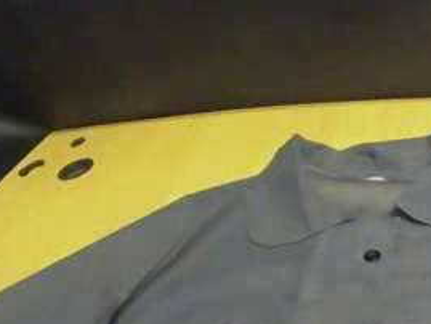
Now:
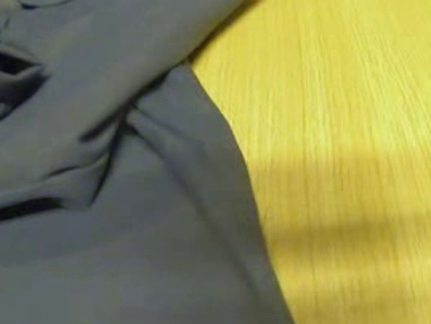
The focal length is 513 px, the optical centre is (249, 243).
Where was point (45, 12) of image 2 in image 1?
out of view
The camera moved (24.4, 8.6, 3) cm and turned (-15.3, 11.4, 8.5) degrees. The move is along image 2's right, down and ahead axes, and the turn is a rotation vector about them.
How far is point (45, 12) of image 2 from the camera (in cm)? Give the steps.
In image 1: out of view, so can't triangulate
Estimated depth: about 38.6 cm
